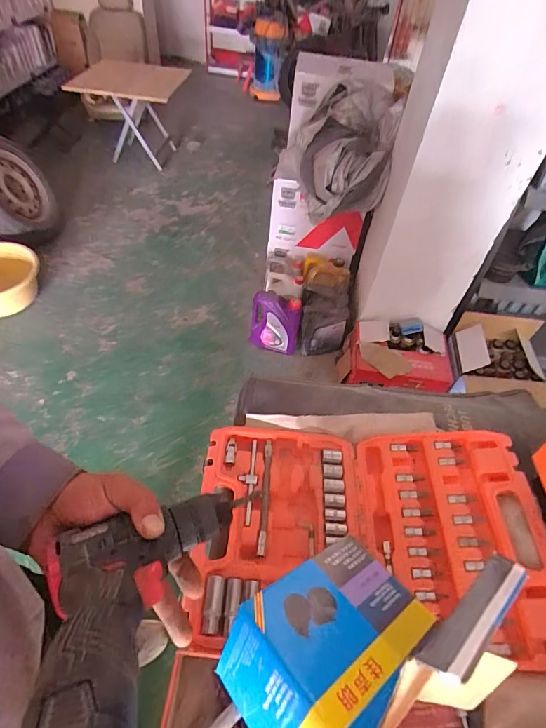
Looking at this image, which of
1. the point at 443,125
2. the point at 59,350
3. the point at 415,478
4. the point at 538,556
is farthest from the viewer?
the point at 59,350

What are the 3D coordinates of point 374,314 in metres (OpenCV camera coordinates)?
(0.471, -0.230, 1.817)

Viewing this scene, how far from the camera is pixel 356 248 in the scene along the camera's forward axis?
74.24 inches

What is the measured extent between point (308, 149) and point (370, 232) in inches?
19.59

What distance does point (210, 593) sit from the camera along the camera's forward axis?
40.4cm

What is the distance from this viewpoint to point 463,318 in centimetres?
173.2

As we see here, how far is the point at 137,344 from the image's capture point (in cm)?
186.9

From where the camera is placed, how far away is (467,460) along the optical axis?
1.652ft

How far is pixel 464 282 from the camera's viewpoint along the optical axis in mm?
1603

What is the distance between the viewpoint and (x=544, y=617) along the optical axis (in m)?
0.381

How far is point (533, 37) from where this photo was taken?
0.924 metres

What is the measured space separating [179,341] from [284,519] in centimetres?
154.1

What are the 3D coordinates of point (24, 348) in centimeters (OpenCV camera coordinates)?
(-116.1, -7.4, 183.1)

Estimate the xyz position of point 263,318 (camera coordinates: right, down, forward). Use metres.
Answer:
(-0.044, -0.208, 1.801)

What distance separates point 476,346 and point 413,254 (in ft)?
1.569

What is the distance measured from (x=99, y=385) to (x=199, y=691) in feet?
5.015

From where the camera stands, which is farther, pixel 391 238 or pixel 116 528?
pixel 391 238

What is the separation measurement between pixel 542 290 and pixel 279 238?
3.931 ft

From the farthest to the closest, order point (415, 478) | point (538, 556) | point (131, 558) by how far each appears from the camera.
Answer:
point (415, 478)
point (538, 556)
point (131, 558)

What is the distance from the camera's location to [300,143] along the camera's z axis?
4.921ft

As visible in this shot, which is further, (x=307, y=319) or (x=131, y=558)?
(x=307, y=319)

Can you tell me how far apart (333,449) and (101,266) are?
2.129 meters
